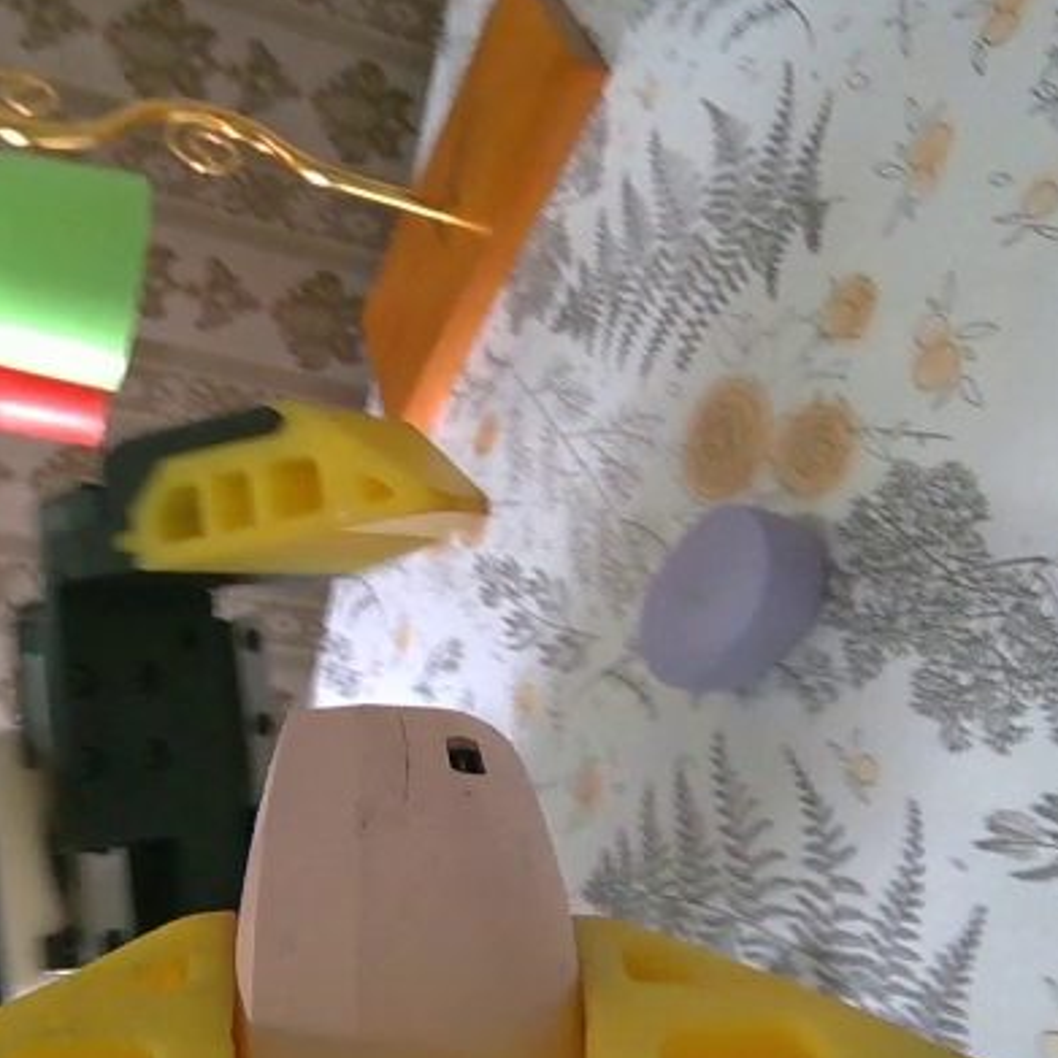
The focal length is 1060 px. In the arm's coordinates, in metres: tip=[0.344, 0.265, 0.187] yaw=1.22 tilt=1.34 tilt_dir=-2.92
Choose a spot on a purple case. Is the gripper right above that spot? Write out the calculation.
Purple case: at (737, 599)
Going straight down, the gripper lands: right of the image
Gap right in the image: about -0.102 m
Gap up in the image: about 0.117 m
Image right, in the arm's axes = (cos(yaw), sin(yaw)) = (cos(1.22), sin(1.22)) = (0.344, 0.939)
Image up, in the arm's axes = (-sin(yaw), cos(yaw)) = (-0.939, 0.344)
Move = gap right * image right + gap up * image up = -0.102 * (0.344, 0.939) + 0.117 * (-0.939, 0.344) = (-0.145, -0.056) m
Target = tip + move = (0.344, 0.265) + (-0.145, -0.056) = (0.199, 0.209) m
Distance to move = sqrt((-0.145)^2 + (-0.056)^2) = 0.155 m
Lined up (within 0.02 m)? 0.155 >= 0.02, so no
